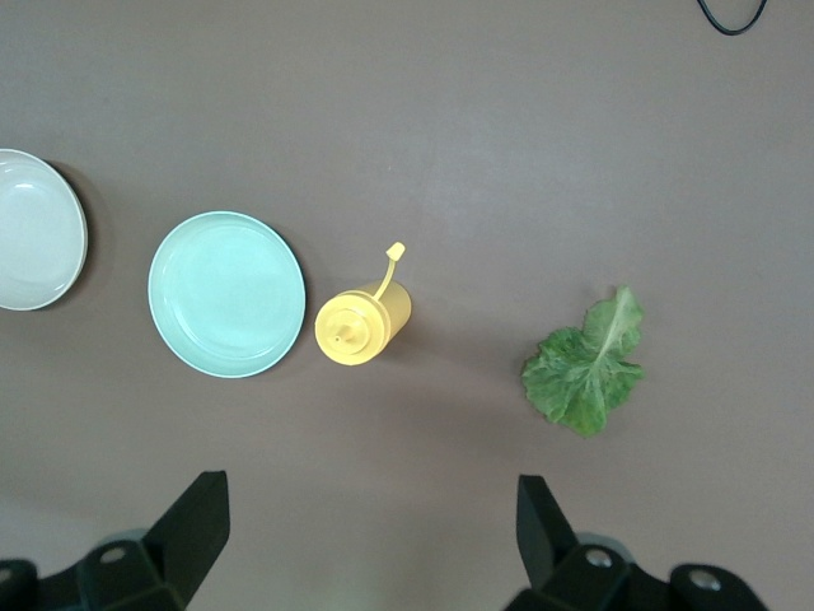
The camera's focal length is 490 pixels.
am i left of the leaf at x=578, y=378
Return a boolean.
True

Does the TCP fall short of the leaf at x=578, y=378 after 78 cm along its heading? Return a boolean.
False

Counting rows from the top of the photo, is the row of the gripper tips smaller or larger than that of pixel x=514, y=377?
Larger

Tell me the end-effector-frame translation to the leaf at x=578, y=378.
Right by 20.0 cm, down by 6.2 cm, forward by 37.3 cm

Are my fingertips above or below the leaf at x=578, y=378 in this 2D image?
Below

